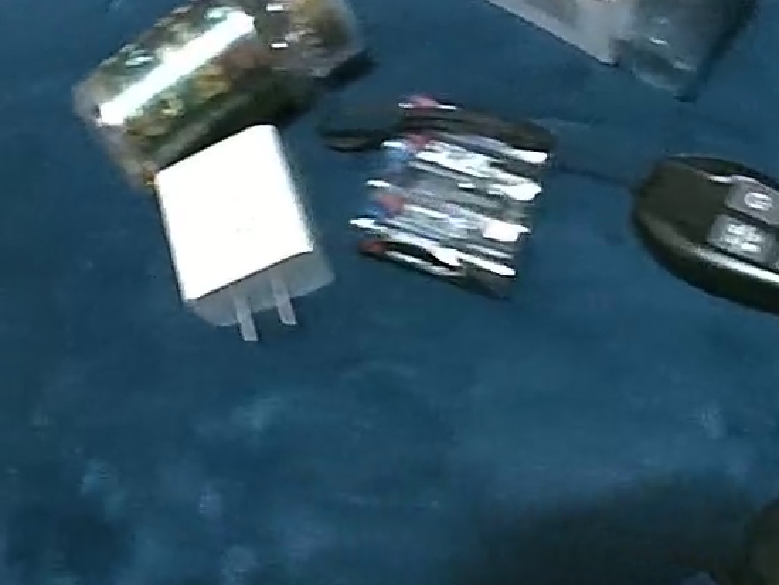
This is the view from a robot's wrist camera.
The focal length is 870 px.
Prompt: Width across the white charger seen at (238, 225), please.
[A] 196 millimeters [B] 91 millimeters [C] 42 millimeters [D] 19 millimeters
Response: [C] 42 millimeters

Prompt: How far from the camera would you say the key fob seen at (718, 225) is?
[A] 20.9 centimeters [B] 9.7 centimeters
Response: [A] 20.9 centimeters

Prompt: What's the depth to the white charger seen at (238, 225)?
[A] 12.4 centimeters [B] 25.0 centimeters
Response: [B] 25.0 centimeters

